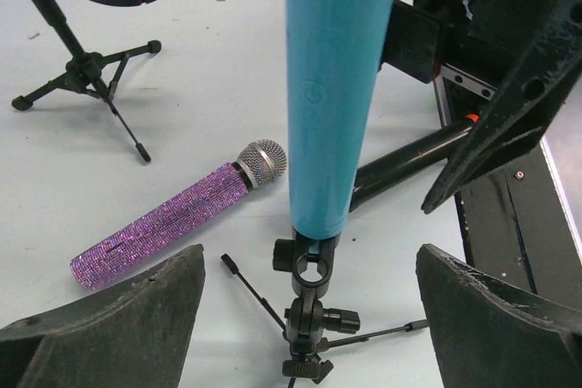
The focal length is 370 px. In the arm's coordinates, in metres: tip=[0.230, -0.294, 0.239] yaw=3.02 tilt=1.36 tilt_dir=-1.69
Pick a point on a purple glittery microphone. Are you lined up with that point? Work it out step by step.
Purple glittery microphone: at (256, 169)
Going straight down, the gripper lands at: (309, 286)
Error right in the image ≈ -0.056 m
Error up in the image ≈ 0.165 m
Image right, in the arm's axes = (cos(yaw), sin(yaw)) = (cos(3.02), sin(3.02)) = (-0.993, 0.121)
Image up, in the arm's axes = (-sin(yaw), cos(yaw)) = (-0.121, -0.993)
Move = error right * image right + error up * image up = -0.056 * (-0.993, 0.121) + 0.165 * (-0.121, -0.993) = (0.036, -0.171) m
Target = tip + move = (0.230, -0.294) + (0.036, -0.171) = (0.266, -0.465) m
Length of the move = sqrt(0.036^2 + (-0.171)^2) = 0.175 m
Lined up (within 0.02 m)? 0.175 >= 0.02, so no
